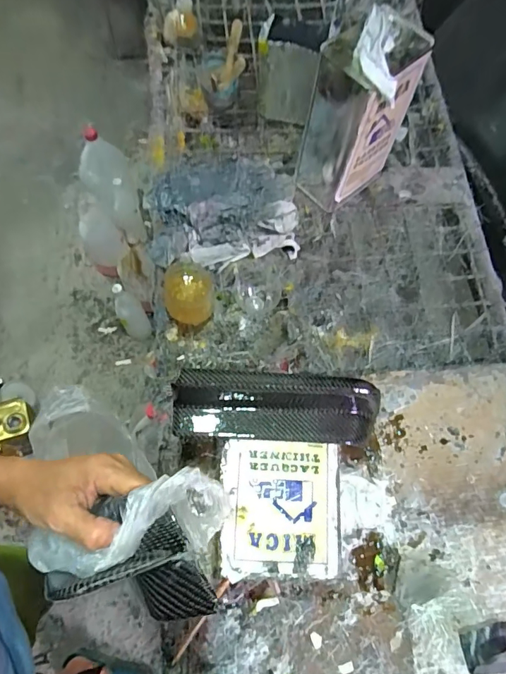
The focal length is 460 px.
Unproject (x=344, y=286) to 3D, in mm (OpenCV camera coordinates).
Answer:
(165, -76, 839)

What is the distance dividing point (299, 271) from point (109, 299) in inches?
38.99

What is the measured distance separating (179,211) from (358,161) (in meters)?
0.316

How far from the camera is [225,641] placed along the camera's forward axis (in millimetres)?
539

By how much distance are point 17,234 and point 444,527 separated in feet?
5.474

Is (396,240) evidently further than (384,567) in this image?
Yes

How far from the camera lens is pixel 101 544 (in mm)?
300

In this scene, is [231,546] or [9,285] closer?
[231,546]

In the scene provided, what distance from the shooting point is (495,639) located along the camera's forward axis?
54.3 cm

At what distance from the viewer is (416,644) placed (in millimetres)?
548

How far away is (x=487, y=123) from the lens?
1.671m

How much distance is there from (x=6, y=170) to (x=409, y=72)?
5.329 ft

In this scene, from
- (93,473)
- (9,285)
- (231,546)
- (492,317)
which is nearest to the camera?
(93,473)

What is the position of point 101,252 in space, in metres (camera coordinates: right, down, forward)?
(-0.507, -0.260, 1.651)

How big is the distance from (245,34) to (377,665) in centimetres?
127.0

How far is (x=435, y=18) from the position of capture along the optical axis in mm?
1792

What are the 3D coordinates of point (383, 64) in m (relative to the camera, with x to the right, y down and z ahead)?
(0.181, -0.358, 0.701)

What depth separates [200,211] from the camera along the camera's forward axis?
0.851 metres

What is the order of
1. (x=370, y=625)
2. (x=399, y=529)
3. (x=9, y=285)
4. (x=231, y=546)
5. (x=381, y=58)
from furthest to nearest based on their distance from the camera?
(x=9, y=285)
(x=381, y=58)
(x=399, y=529)
(x=370, y=625)
(x=231, y=546)

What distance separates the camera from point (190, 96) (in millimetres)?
1026

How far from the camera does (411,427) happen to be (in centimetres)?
70.4

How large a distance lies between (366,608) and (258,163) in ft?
2.600

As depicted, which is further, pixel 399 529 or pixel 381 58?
pixel 381 58
